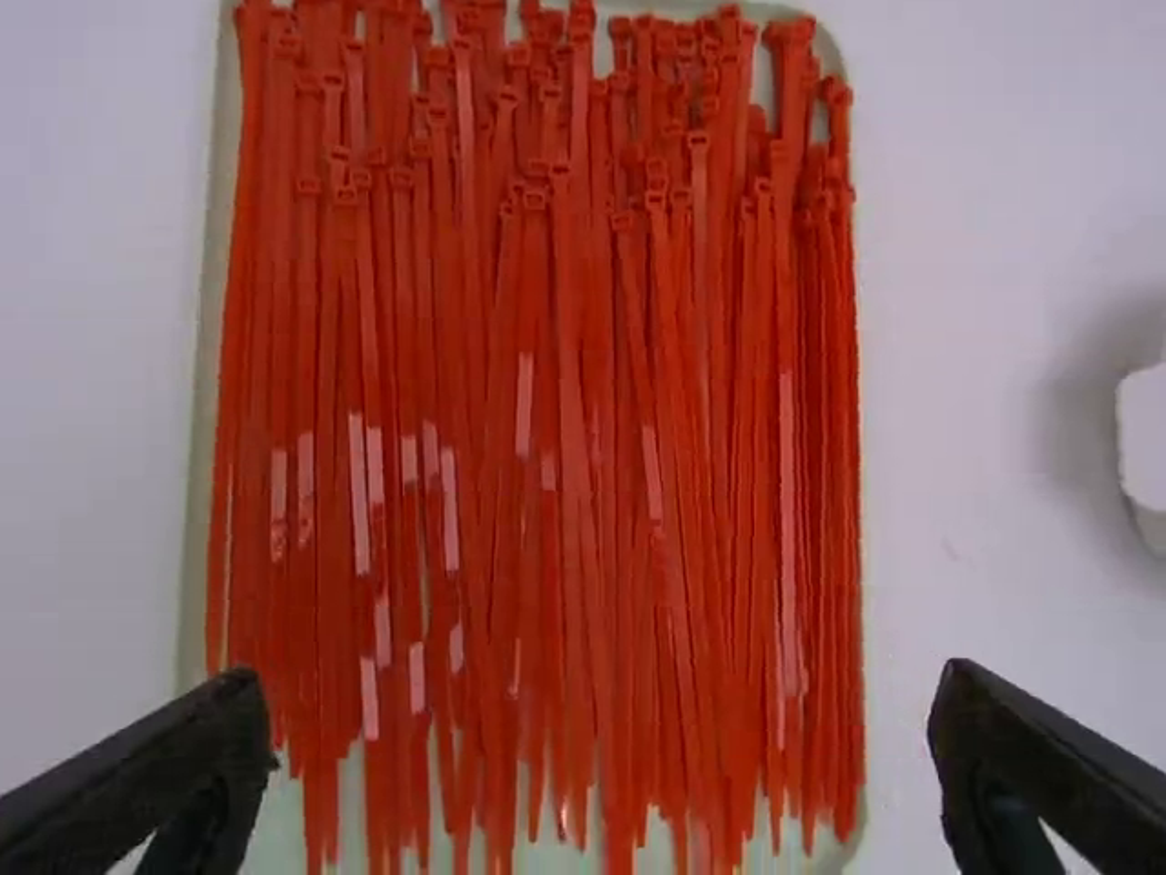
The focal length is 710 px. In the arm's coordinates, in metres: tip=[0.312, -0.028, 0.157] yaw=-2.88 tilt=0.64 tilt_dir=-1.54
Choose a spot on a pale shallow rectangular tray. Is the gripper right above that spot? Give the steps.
Pale shallow rectangular tray: at (277, 843)
Where the gripper would land: (524, 610)
Error right in the picture: about -0.088 m
Error up in the picture: about -0.080 m
Picture right, in the arm's axes = (cos(yaw), sin(yaw)) = (cos(-2.88), sin(-2.88)) = (-0.966, -0.259)
Picture up, in the arm's axes = (-sin(yaw), cos(yaw)) = (0.259, -0.966)
Move = error right * picture right + error up * picture up = -0.088 * (-0.966, -0.259) + (-0.080) * (0.259, -0.966) = (0.064, 0.100) m
Target = tip + move = (0.312, -0.028) + (0.064, 0.100) = (0.376, 0.072) m
Length of the move = sqrt(0.064^2 + 0.100^2) = 0.119 m
Lined up (within 0.02 m)? 0.119 >= 0.02, so no
